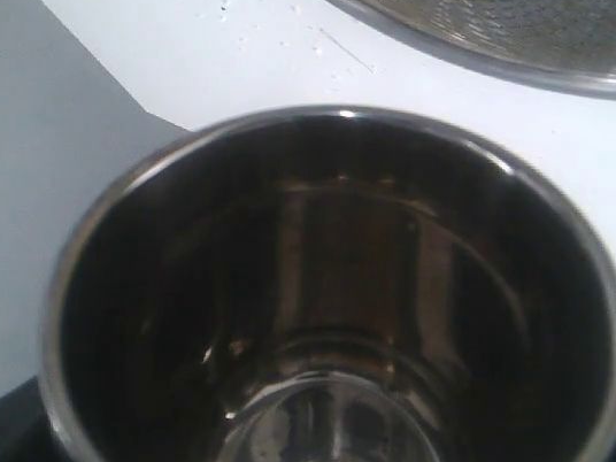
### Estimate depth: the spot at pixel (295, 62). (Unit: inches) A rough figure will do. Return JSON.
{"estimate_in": 14}

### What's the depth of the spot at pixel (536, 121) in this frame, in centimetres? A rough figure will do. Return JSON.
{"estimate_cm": 26}

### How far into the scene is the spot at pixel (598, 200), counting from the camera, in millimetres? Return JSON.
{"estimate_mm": 297}

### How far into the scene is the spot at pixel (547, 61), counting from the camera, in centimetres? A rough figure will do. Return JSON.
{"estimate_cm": 16}

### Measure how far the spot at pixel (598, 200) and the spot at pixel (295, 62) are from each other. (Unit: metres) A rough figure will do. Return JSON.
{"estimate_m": 0.19}

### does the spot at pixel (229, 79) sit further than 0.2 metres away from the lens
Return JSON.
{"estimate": true}

